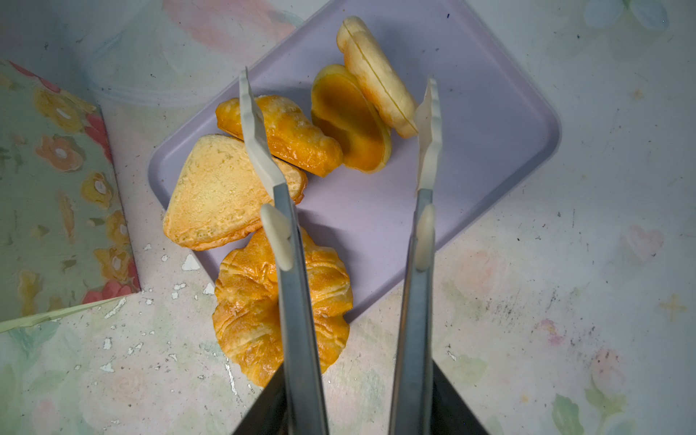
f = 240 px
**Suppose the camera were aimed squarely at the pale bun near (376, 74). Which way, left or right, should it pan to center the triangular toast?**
left

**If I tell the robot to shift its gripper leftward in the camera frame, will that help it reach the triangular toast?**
yes

